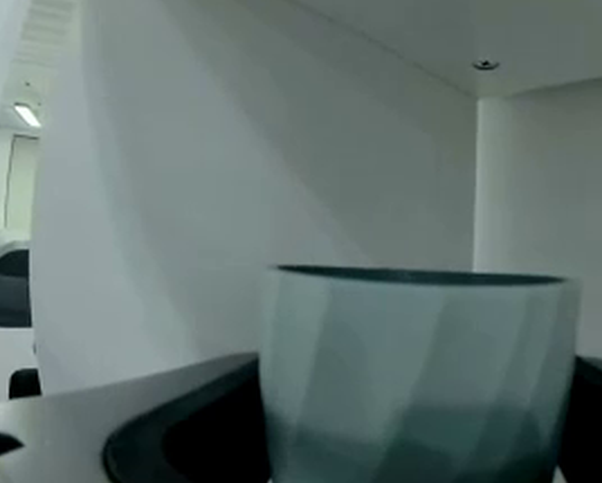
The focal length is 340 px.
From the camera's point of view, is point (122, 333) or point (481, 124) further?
point (481, 124)

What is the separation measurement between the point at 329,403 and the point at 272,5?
0.134m

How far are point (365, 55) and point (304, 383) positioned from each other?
136 millimetres

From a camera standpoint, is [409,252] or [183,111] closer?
[183,111]

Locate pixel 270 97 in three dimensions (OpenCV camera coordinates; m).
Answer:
(-0.013, -0.053, 0.125)

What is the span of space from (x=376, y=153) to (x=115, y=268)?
114mm

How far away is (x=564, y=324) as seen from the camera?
0.218 ft

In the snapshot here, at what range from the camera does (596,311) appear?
0.453ft

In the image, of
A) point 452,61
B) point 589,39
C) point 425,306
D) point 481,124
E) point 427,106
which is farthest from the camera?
point 481,124

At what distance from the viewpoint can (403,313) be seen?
66mm

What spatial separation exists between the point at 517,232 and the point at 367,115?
0.119 meters

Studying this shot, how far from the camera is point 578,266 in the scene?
0.479 feet

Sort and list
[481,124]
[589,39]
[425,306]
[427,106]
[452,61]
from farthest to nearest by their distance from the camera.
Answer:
[481,124] → [427,106] → [452,61] → [589,39] → [425,306]

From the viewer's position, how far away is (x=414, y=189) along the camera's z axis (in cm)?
17.0

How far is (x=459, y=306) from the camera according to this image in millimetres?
62

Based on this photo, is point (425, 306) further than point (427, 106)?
No

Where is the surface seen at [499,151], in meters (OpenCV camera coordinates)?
(0.123, -0.056, 0.183)

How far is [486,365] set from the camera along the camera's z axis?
0.206 feet

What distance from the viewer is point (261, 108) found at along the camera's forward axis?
0.406ft

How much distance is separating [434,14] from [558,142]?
0.359 feet

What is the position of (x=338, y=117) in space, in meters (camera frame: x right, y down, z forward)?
(0.014, -0.053, 0.140)

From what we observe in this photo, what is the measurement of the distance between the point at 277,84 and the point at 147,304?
0.090 meters

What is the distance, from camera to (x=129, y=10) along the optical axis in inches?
3.80
